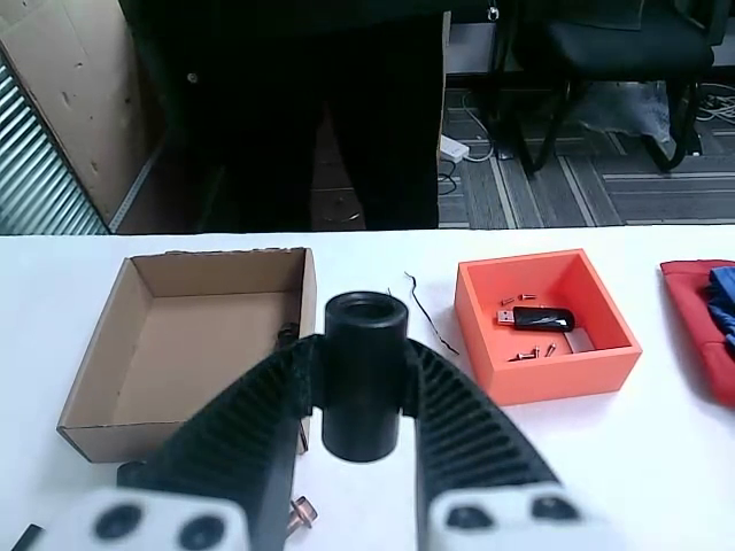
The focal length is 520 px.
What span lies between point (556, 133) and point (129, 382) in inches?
53.61

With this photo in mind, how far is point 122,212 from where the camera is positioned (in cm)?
122.9

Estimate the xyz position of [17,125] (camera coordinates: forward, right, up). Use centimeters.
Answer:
(93.6, -65.3, 27.2)

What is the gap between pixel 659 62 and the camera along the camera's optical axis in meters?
1.346

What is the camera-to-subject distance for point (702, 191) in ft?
4.905

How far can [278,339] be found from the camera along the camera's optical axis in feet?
1.321

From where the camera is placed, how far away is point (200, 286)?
0.442 m

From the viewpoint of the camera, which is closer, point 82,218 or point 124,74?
point 82,218

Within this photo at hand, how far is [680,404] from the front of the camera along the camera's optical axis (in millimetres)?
364

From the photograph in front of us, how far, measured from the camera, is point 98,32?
116.3 centimetres

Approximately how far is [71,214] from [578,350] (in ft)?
3.431

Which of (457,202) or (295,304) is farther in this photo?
(457,202)

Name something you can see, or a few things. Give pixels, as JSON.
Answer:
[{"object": "sleeve", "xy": [365, 333]}]

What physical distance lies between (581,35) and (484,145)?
1.368 ft

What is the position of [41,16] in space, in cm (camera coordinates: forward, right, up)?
(98.7, -64.6, 49.8)

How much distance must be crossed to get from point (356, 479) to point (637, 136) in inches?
67.27

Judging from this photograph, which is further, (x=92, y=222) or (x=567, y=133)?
(x=567, y=133)

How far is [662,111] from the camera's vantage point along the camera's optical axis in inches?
67.69
